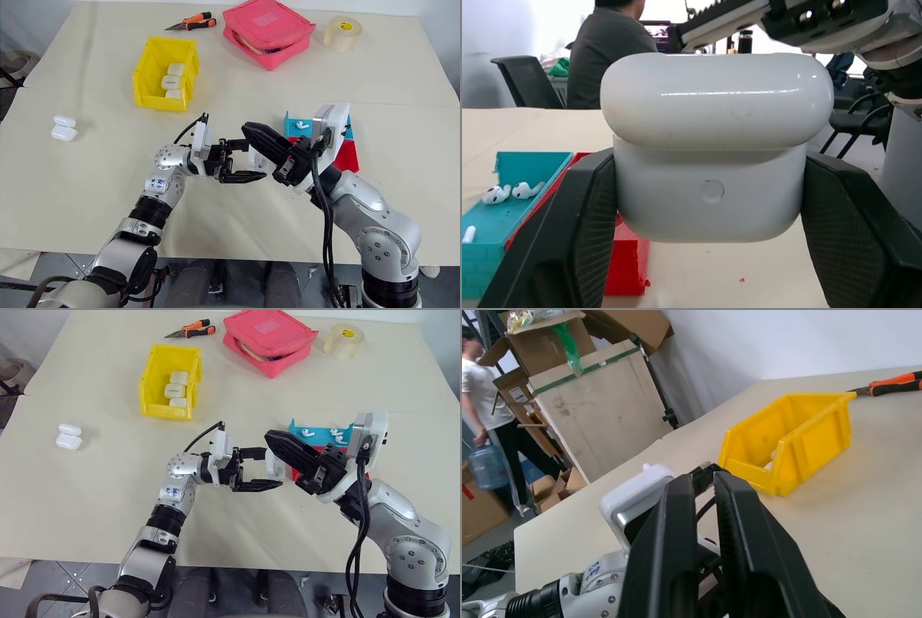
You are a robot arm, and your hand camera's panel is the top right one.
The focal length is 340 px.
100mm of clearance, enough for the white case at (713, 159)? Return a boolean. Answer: true
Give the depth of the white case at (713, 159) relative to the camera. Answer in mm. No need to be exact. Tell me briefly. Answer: Roughly 83mm.
